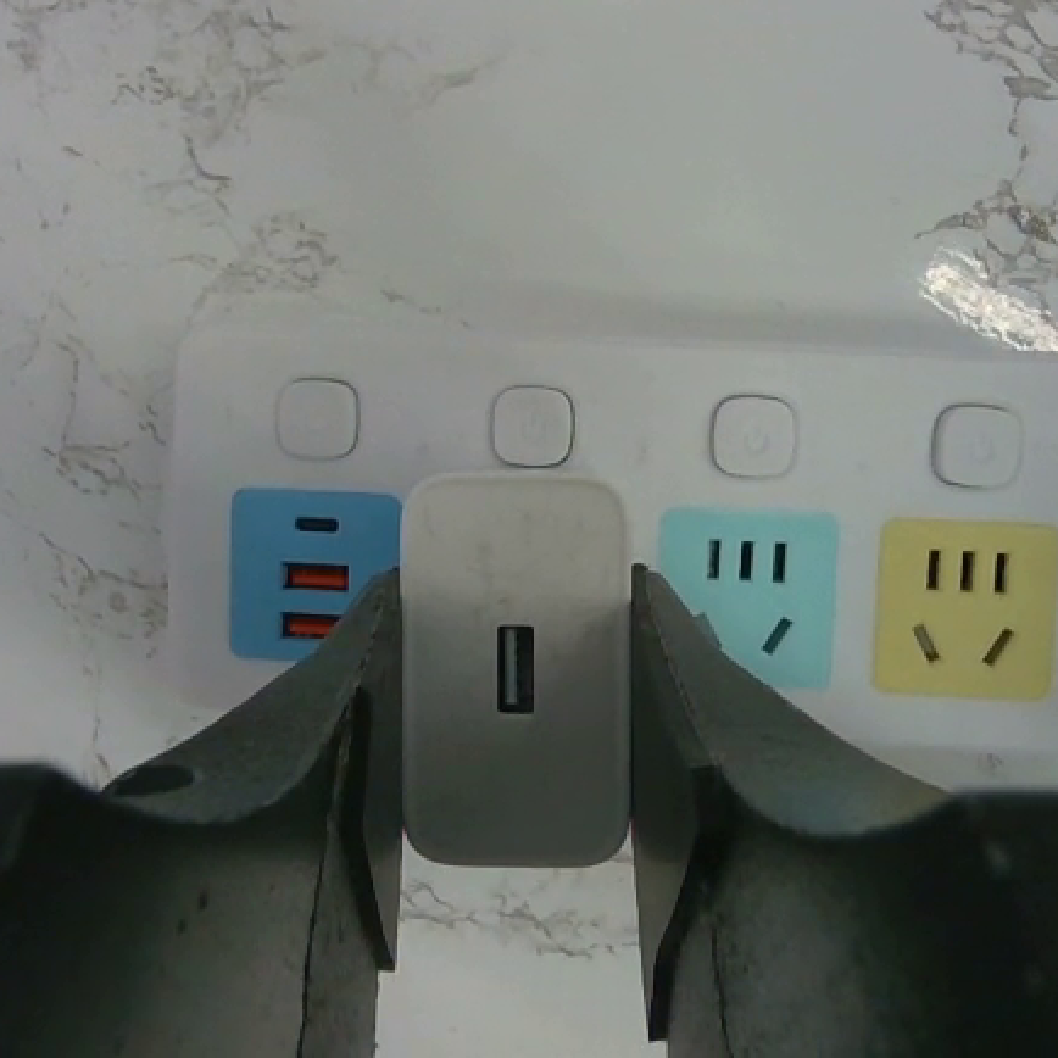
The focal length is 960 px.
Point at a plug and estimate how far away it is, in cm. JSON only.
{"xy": [515, 576], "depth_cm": 13.2}
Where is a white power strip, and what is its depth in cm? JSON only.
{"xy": [993, 674], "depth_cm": 18.6}
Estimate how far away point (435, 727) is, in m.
0.131
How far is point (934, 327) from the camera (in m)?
0.207
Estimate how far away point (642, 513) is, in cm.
18.9
